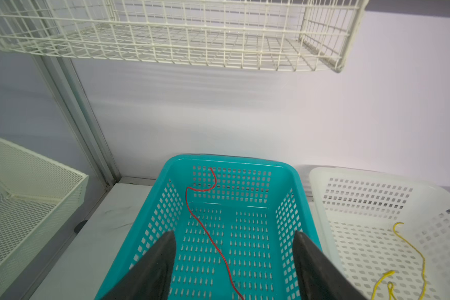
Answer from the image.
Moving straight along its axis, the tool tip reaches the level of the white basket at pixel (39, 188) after 11 cm.
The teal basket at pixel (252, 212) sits 31 cm from the gripper's fingertips.
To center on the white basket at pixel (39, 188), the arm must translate left.
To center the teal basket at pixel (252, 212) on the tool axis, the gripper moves 4 cm right and 21 cm down.
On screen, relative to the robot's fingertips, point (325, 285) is lower.
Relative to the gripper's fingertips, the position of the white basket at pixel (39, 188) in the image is higher.
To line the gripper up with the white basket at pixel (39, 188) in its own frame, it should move 24 cm left and 6 cm down.
